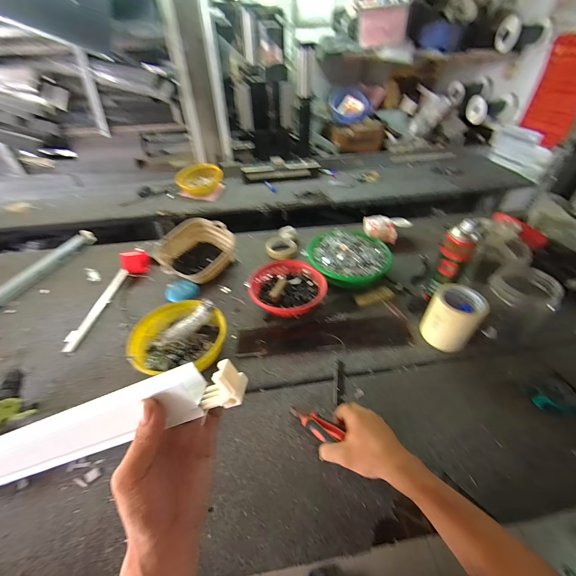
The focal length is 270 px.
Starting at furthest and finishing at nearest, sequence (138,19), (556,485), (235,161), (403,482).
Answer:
(235,161)
(138,19)
(556,485)
(403,482)

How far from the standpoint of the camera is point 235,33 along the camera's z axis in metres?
1.437

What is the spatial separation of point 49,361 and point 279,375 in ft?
1.753

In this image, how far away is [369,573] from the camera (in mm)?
1092

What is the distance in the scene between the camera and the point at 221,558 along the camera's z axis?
1.276ft

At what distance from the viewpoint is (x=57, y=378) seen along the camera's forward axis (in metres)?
0.608

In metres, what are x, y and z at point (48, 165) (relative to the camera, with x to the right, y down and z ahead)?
(-1.517, -0.778, 1.729)

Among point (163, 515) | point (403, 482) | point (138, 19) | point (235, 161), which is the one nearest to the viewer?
point (163, 515)

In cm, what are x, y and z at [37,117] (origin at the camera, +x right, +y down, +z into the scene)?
(-141.9, -96.7, 154.4)

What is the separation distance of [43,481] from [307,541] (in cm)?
45.1

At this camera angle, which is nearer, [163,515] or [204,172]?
[163,515]

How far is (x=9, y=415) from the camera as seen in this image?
1.661ft

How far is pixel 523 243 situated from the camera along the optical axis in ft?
2.502

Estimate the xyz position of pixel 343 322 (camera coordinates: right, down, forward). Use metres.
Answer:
(0.141, 0.087, 0.689)

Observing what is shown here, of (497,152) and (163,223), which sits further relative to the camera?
(497,152)

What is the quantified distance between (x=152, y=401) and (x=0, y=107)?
2.251 meters

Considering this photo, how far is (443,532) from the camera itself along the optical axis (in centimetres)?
35.0

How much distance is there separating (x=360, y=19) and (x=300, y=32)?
1.353 ft

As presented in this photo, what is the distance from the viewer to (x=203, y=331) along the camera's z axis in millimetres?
647

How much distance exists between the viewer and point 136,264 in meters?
0.860

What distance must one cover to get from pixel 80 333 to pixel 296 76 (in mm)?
1615

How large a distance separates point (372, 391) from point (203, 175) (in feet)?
5.154

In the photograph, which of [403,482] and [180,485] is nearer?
[180,485]
